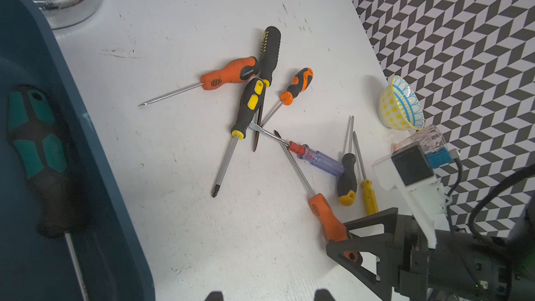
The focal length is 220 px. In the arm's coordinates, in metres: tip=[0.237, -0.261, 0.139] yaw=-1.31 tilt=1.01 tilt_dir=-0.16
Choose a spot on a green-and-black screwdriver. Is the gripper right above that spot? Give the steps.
Green-and-black screwdriver: pixel (38, 146)
Where the gripper would land: (182, 283)
Offset right in the image ≈ -0.112 m
Offset up in the image ≈ 0.078 m
Image right, in the arm's axes = (cos(yaw), sin(yaw)) = (cos(-1.31), sin(-1.31)) = (0.258, -0.966)
Image up, in the arm's axes = (-sin(yaw), cos(yaw)) = (0.966, 0.258)
Move = offset right · image right + offset up · image up = -0.112 · (0.258, -0.966) + 0.078 · (0.966, 0.258) = (0.046, 0.128) m
Target = tip + move = (0.237, -0.261) + (0.046, 0.128) = (0.283, -0.133) m
Distance to move = √(0.046² + 0.128²) = 0.136 m
Lined up (within 0.02 m)? 0.136 ≥ 0.02, so no
